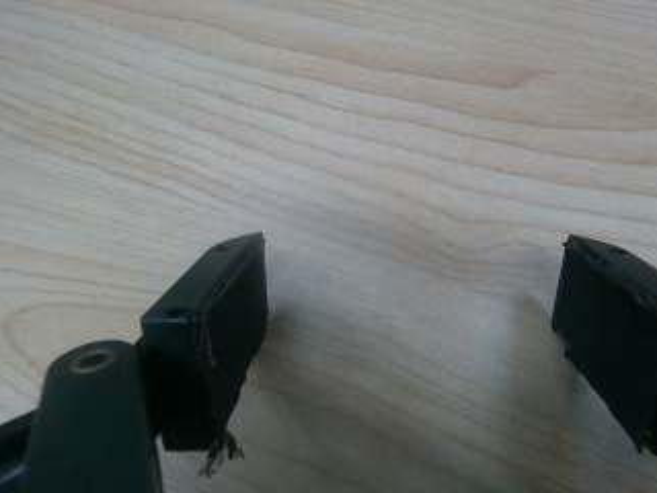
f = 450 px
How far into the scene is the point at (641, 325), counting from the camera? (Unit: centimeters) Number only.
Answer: 6.2
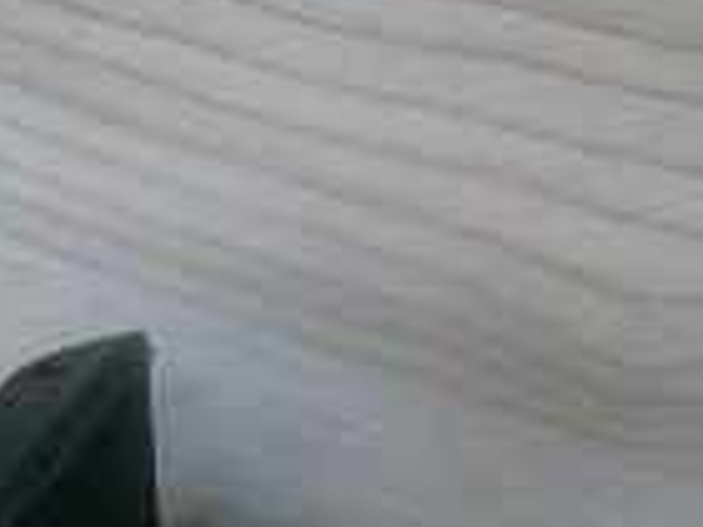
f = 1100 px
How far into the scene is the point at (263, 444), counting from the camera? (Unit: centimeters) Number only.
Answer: 11.1
